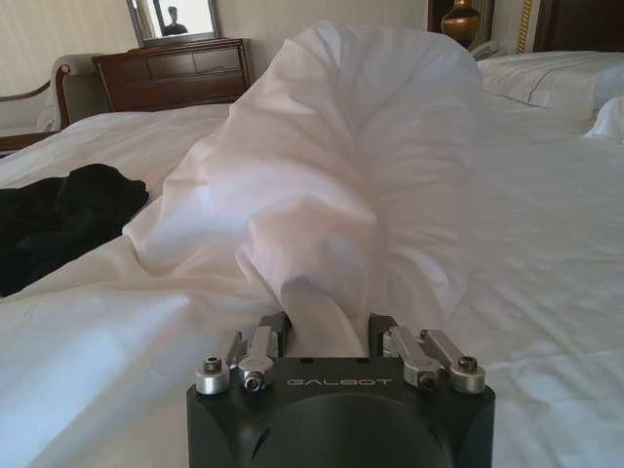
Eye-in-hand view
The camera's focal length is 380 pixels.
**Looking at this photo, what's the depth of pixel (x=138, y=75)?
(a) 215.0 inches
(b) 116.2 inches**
b

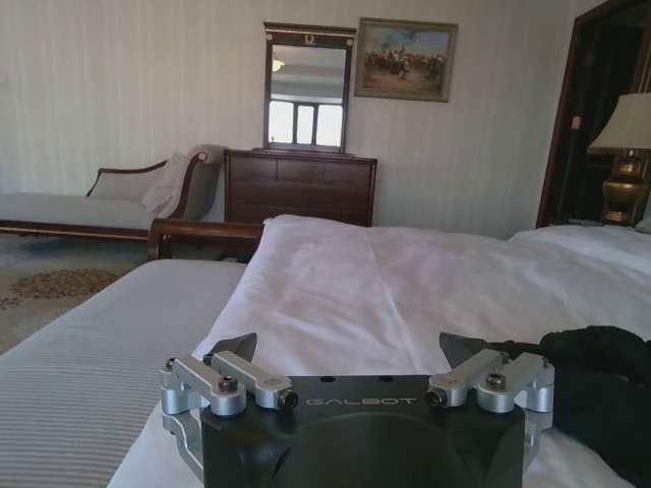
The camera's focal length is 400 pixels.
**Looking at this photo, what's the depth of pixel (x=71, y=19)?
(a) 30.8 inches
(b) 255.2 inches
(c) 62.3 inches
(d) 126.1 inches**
d

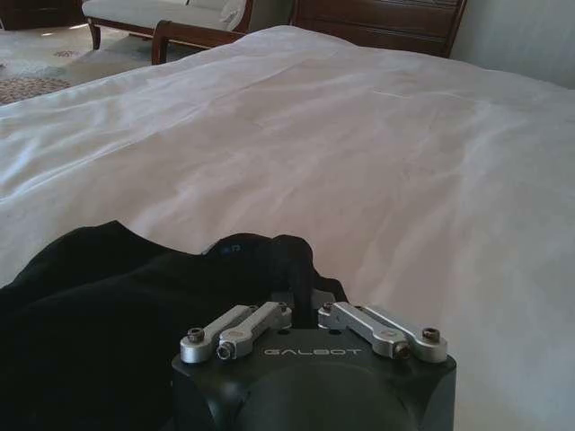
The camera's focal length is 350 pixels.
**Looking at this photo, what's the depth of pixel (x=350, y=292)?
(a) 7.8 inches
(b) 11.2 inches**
b

